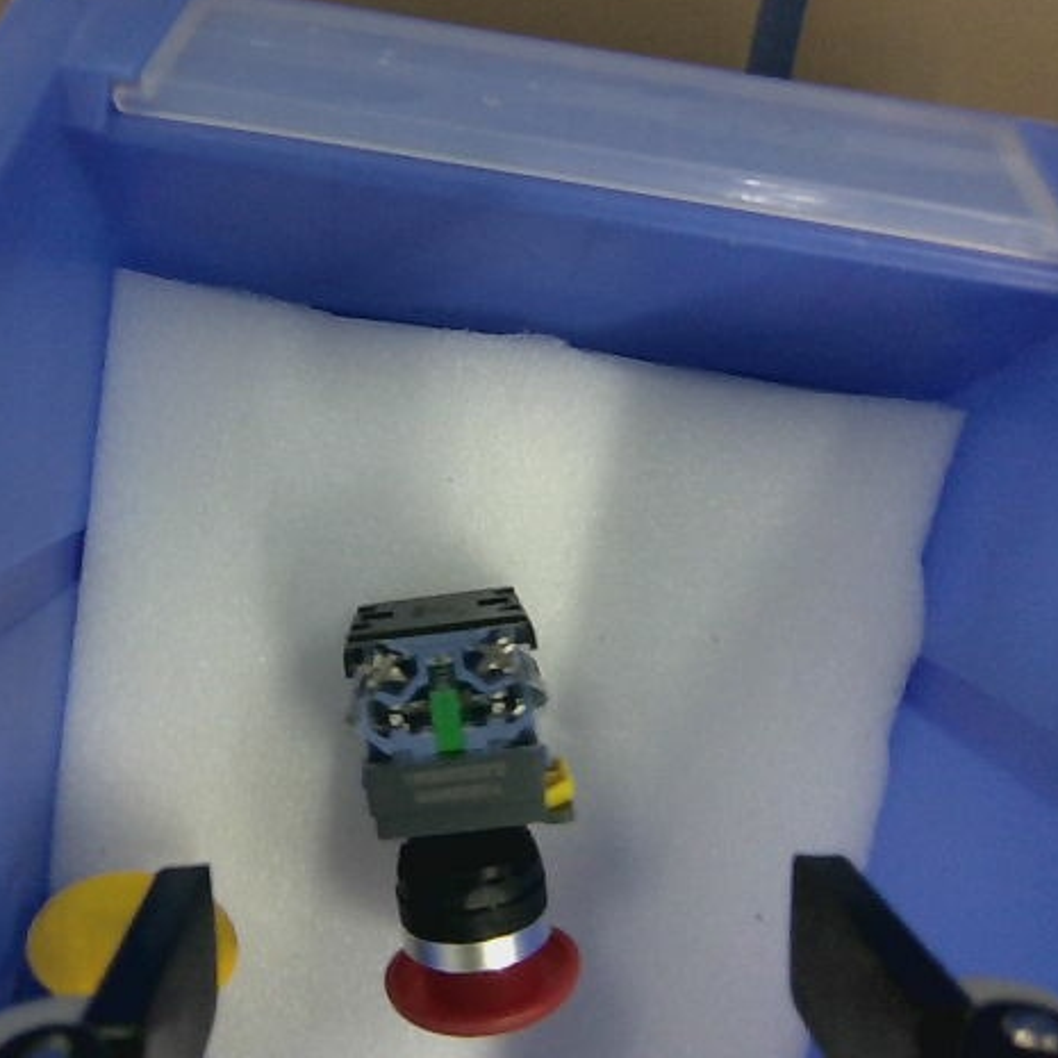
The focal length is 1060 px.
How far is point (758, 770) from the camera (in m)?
0.220
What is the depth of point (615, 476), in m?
0.210
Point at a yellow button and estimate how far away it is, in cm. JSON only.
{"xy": [92, 929], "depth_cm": 19.3}
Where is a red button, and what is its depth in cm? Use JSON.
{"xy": [458, 840], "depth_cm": 19.1}
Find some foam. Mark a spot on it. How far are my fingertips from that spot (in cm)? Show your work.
Where the fingertips would meet: pixel (497, 895), depth ≈ 16.0 cm
Foam: pixel (642, 558), depth ≈ 21.3 cm
Forward = object depth - fingertip depth = 21.3 - 16.0 = 5.3 cm
Right of the fingertips ≈ 3.3 cm
Down from the fingertips ≈ -4.9 cm
Straight-line distance = sqrt(forward^2 + right^2 + down^2) = sqrt(5.3^2 + 3.3^2 + (-4.9)^2) = 7.9 cm
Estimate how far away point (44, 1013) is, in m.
0.111
